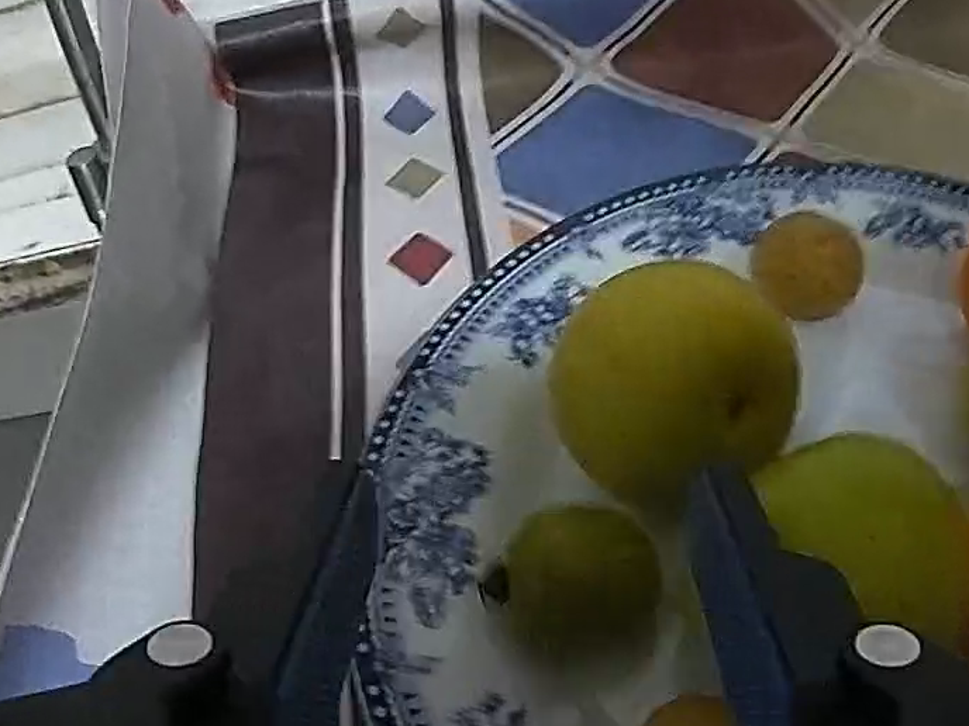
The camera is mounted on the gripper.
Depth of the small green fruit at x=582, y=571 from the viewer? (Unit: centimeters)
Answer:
14.4 cm.
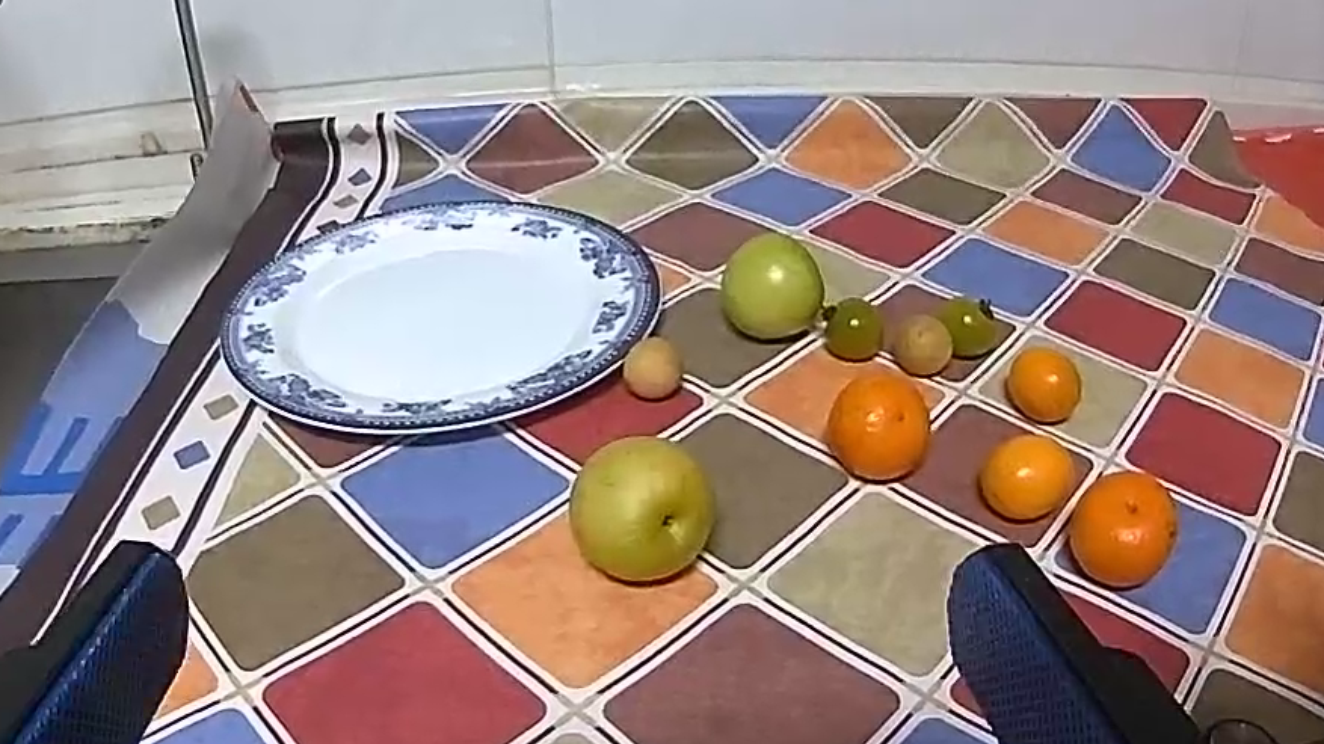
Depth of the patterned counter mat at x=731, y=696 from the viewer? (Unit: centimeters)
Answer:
26.2 cm.
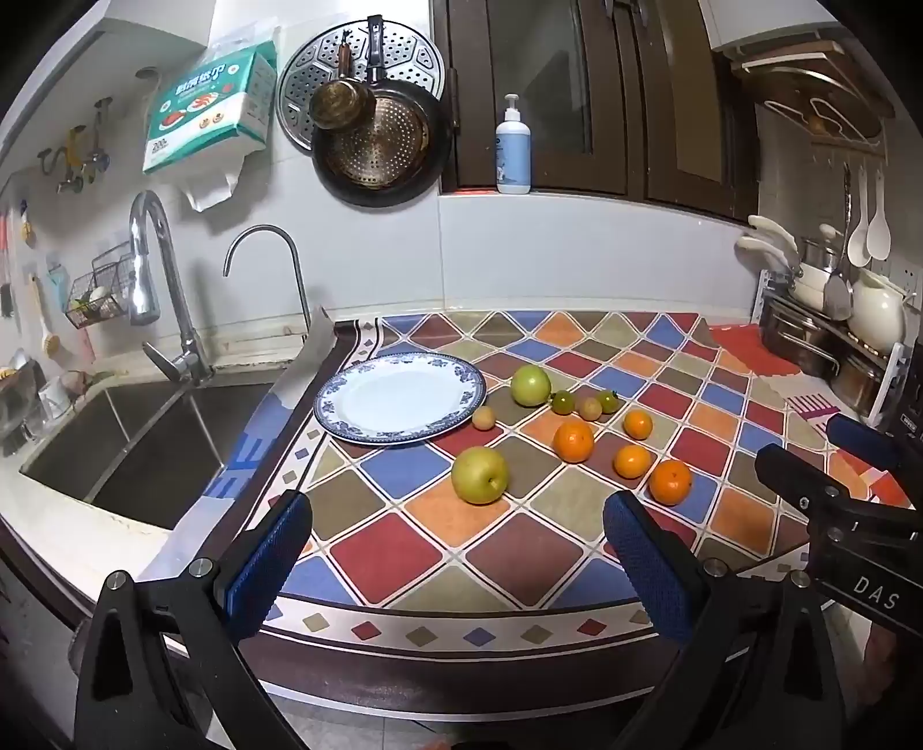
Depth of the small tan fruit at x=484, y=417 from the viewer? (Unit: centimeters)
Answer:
37.7 cm.
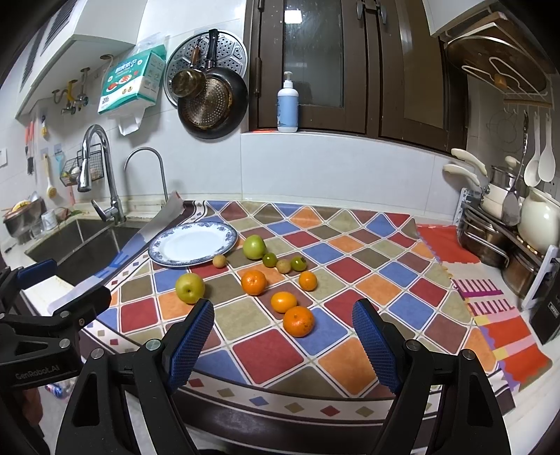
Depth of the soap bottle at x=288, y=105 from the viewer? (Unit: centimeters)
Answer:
51.0 cm.
